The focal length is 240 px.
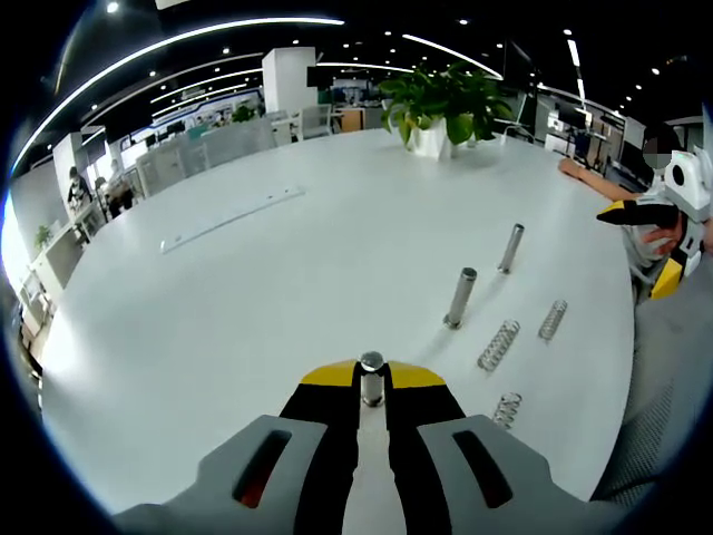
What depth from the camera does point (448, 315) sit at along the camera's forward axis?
0.19 meters

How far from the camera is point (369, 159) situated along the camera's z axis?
1.965ft

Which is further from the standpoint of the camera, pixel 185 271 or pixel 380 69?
pixel 380 69

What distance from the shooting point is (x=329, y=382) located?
8.5cm

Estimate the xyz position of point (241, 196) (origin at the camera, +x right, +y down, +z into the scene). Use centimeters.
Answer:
(-26.6, -13.5, 43.9)

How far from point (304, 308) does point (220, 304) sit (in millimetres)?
96

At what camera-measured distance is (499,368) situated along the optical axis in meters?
0.15

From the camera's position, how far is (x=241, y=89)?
4.16 meters

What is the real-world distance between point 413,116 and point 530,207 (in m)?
0.39

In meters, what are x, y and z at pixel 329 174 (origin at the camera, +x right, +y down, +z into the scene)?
(-0.084, -0.193, 0.504)

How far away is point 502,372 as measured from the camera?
0.14m

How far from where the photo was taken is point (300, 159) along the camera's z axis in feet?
2.12

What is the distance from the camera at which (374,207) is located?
36.0 cm

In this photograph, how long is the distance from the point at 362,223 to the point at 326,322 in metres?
0.17

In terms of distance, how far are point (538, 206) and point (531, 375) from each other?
0.38 metres

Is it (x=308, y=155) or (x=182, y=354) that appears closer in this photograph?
(x=182, y=354)

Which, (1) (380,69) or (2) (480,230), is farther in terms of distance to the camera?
(1) (380,69)

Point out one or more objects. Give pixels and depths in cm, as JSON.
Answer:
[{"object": "held pin", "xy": [372, 378], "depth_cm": 11.0}]
